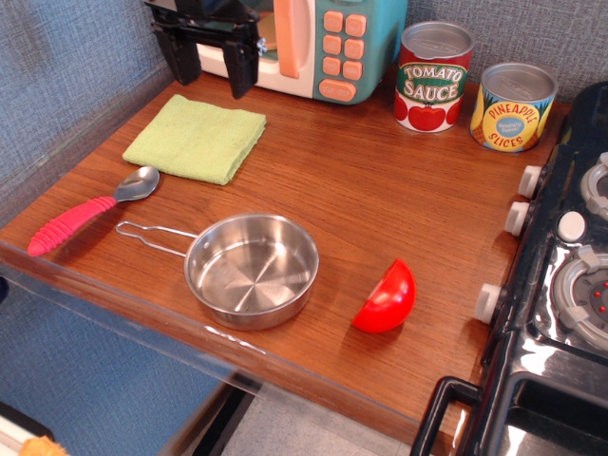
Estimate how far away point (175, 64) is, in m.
0.466
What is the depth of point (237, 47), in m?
0.421
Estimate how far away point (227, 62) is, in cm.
43.4
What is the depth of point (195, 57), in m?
0.483
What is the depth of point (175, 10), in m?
0.432
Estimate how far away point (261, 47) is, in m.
0.429
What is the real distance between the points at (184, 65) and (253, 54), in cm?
7.5
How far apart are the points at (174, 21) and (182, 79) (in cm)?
4.6
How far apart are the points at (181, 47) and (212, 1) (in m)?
0.058
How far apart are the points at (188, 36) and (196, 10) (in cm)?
3.4
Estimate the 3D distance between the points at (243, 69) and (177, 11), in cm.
6.4
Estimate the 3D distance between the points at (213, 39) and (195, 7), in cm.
2.9
